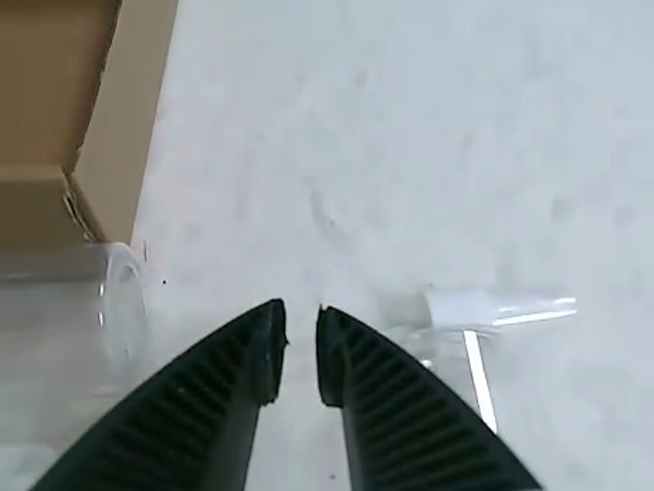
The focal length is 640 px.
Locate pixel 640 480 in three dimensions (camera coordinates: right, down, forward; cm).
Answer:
(8.8, 6.6, 18.0)

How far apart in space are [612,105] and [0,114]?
249 mm

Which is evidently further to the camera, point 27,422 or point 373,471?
point 27,422

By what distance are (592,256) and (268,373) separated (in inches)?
5.59

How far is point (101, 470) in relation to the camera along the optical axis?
3.40 inches

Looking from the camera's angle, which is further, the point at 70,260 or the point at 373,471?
the point at 70,260

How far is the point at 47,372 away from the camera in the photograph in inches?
7.86

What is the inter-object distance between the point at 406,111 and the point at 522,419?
131mm

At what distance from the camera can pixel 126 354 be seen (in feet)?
0.664

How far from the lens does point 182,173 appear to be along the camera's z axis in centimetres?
24.4

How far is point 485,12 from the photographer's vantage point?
0.296 m

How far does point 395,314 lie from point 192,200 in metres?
0.086

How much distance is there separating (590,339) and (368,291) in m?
0.072

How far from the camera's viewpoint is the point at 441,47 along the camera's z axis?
0.282 meters

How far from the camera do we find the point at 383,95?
10.51 inches

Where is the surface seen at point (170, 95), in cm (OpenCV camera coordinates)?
(-6.6, -6.3, 26.9)

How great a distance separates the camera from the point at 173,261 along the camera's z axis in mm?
222

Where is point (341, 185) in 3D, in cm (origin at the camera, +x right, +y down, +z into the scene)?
(0.5, -2.3, 23.9)

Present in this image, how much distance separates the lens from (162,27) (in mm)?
275

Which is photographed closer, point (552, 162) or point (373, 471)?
point (373, 471)

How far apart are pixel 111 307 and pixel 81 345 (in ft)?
0.049
